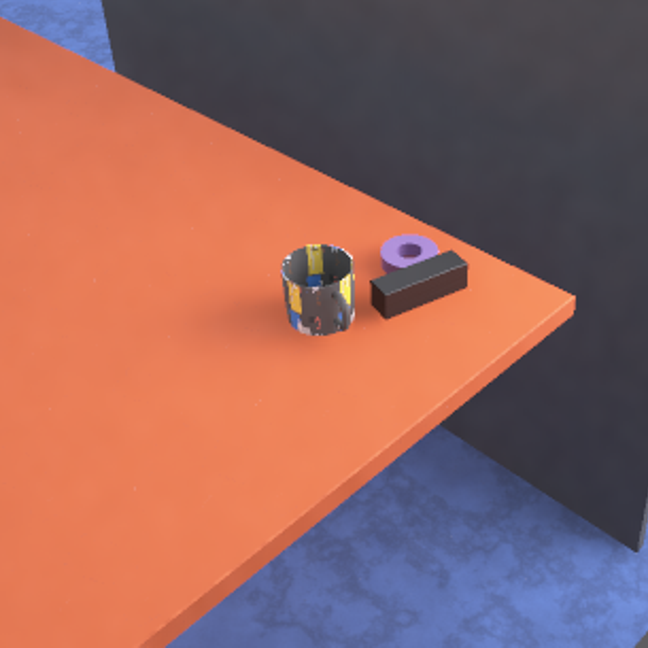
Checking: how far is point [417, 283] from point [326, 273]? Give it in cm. 11.2
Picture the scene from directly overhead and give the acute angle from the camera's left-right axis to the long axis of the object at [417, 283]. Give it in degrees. 28
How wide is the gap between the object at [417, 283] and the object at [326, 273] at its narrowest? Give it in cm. 2.0
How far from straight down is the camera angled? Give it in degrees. 50
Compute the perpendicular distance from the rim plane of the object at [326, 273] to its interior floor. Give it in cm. 6.9
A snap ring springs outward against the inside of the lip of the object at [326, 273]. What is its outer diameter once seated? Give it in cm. 8.0
